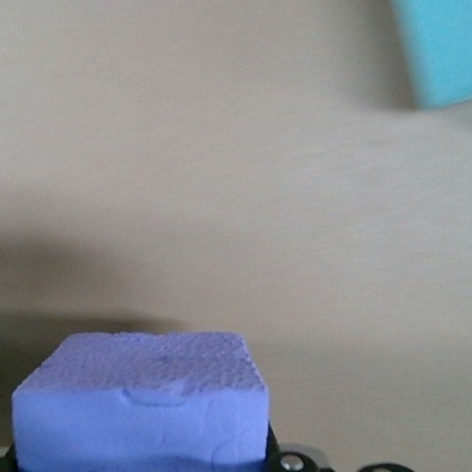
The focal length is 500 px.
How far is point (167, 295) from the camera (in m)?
0.22
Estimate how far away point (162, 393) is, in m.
0.11
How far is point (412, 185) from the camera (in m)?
0.22
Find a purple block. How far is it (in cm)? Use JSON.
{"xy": [140, 429], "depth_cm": 10.7}
